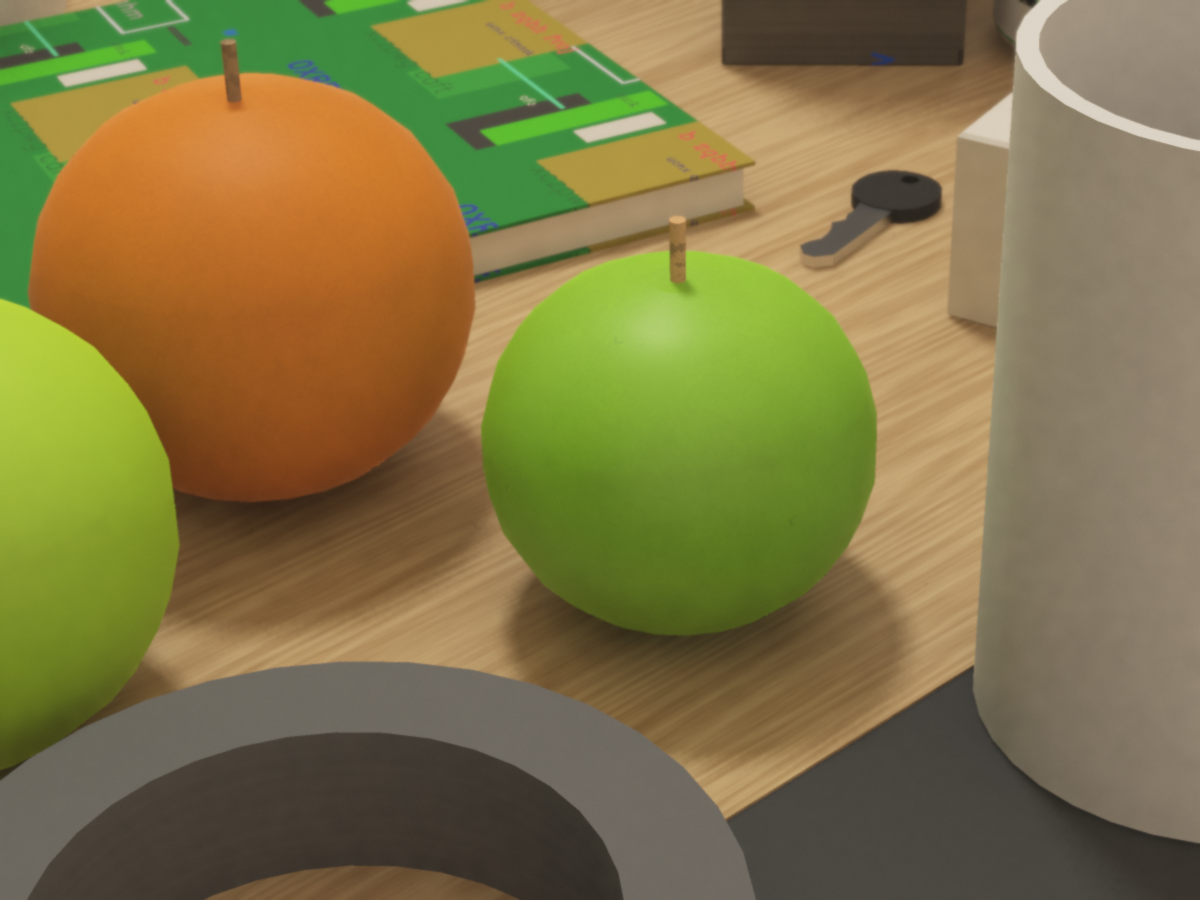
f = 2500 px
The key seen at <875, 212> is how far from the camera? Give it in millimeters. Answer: 524
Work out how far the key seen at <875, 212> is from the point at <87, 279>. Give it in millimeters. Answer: 187
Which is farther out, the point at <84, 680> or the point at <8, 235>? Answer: point at <8, 235>
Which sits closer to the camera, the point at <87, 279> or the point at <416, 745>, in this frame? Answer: point at <416, 745>
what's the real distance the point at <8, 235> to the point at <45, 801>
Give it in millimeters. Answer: 200
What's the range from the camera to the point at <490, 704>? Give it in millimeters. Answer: 348
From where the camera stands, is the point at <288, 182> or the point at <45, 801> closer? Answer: point at <45, 801>
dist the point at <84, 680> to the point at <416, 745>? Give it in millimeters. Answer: 50
